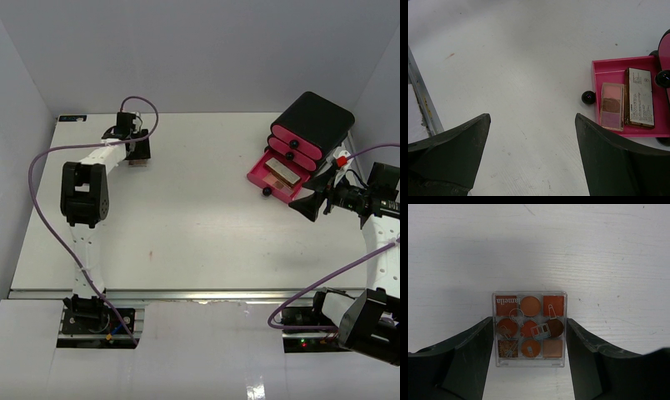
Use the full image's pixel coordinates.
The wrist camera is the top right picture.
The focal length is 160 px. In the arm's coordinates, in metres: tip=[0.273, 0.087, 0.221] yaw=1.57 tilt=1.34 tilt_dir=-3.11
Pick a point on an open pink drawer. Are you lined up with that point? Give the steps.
Open pink drawer: pixel (610, 73)
Going straight down, the gripper lands at: (549, 151)
Error right in the picture ≈ 0.148 m
Error up in the picture ≈ 0.169 m
Picture right, in the arm's axes = (cos(yaw), sin(yaw)) = (cos(1.57), sin(1.57)) = (0.001, 1.000)
Picture up, in the arm's axes = (-sin(yaw), cos(yaw)) = (-1.000, 0.001)
Move = error right × picture right + error up × picture up = 0.148 × (0.001, 1.000) + 0.169 × (-1.000, 0.001) = (-0.169, 0.148) m
Goal = tip + move = (0.273, 0.087) + (-0.169, 0.148) = (0.104, 0.235) m
Distance to move = √((-0.169)² + 0.148²) = 0.225 m
Lined up (within 0.02 m)? 0.225 ≥ 0.02, so no
